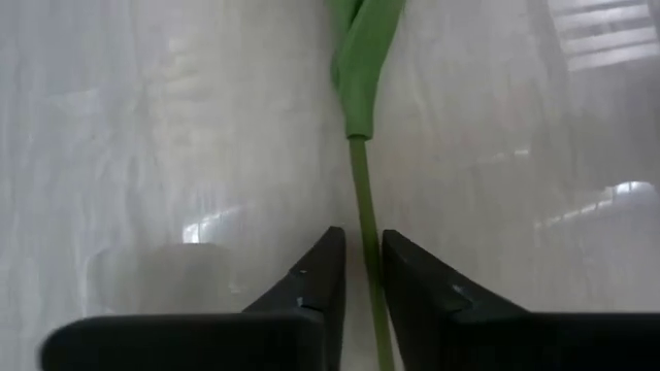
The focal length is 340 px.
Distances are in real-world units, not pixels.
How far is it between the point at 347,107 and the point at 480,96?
46 mm

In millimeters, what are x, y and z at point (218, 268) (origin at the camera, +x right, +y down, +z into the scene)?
(-34, 24, 99)

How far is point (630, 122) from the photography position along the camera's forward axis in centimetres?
11.7

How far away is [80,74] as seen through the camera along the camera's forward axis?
100 mm

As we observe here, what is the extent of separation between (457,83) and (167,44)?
94mm

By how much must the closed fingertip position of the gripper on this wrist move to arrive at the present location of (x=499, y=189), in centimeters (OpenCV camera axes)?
(4.5, -1.9, 0.1)

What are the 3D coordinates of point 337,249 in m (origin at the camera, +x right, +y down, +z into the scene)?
(0.001, 0.016, 0.089)

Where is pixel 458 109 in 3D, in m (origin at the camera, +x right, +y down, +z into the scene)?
(0.041, -0.026, 0.110)

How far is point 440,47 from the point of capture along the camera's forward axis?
10.9cm

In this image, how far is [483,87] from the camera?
113 mm

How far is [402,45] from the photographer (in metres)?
0.106

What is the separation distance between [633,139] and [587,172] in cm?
2.2

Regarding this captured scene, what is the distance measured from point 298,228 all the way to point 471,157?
0.061m

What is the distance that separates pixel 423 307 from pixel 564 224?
76mm

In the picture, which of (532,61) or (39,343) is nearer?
(39,343)

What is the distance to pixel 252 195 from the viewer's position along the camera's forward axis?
0.335 ft

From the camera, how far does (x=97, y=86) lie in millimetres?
101

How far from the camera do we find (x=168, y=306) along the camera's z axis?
3.83 inches

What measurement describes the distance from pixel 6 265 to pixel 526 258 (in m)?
0.159

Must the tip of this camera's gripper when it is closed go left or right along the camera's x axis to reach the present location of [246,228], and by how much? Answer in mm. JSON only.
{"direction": "left", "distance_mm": 36}

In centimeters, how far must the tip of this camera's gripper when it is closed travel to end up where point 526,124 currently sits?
6.9

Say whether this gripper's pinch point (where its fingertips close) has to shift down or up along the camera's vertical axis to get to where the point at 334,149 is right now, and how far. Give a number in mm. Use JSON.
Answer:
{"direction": "up", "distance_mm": 31}

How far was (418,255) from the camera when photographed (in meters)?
0.085
